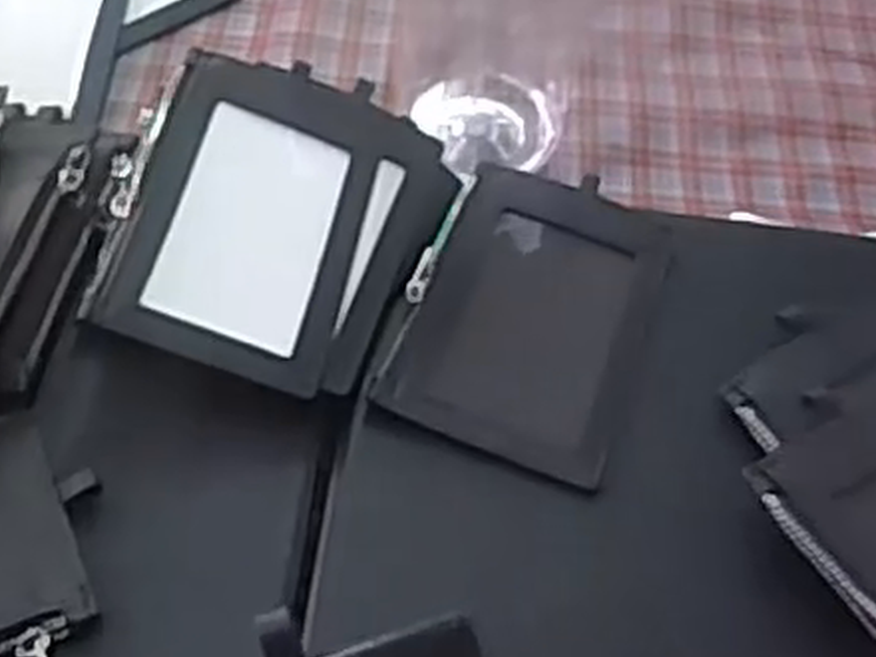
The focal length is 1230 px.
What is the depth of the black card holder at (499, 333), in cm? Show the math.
Endpoints: (583, 189), (476, 453)
True size ≈ 9.6 cm
Size in pixels = sqrt((583 - 476)^2 + (453 - 189)^2) = 285 px
Depth = focal length * true size / size in pixels = 1230 * 9.6 / 285 = 41.4 cm
